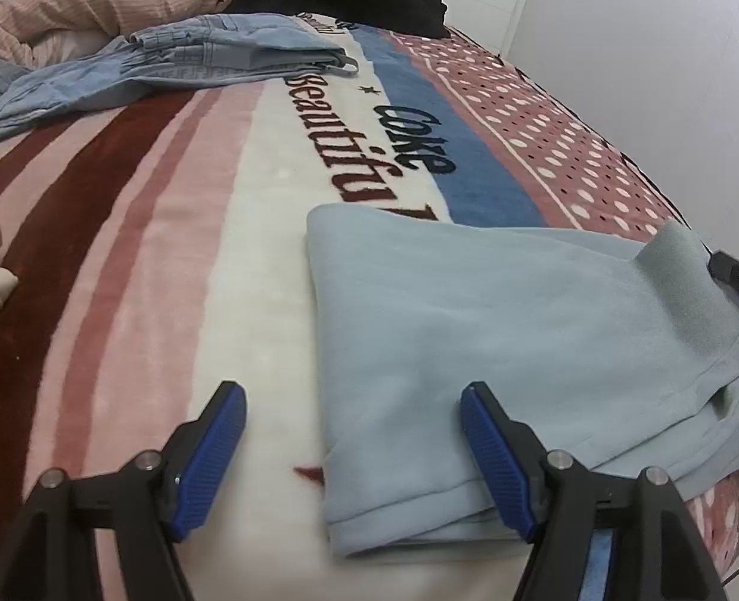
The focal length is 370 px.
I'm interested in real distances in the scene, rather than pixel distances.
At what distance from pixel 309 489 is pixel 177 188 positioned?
193 millimetres

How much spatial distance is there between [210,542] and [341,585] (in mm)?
46

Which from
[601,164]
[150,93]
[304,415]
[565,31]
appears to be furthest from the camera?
[565,31]

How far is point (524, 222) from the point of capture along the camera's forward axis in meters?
0.24

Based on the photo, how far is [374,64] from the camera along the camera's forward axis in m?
0.44

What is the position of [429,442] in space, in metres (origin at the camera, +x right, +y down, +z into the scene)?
(0.020, 0.048, 0.115)

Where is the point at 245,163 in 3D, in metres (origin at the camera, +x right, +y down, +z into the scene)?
(-0.087, -0.096, 0.234)

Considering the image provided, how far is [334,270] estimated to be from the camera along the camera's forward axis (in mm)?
159

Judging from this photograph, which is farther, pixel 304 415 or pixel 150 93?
pixel 150 93

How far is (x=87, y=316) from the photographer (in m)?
0.13

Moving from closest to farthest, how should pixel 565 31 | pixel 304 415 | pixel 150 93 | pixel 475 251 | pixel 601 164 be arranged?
pixel 304 415
pixel 475 251
pixel 150 93
pixel 601 164
pixel 565 31

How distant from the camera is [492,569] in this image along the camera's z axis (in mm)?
104

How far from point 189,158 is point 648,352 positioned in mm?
327

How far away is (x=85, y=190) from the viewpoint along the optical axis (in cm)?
18.7

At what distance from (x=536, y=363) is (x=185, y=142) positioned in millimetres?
281

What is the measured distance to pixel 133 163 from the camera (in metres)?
0.21

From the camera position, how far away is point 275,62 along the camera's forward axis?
1.163ft

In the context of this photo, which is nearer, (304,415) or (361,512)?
(361,512)

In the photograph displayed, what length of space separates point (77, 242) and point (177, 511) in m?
0.18

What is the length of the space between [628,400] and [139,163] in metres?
0.34

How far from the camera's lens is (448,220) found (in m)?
0.23

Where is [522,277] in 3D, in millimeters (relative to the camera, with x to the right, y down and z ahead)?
(82, -12, 184)

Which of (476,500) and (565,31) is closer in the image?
(476,500)
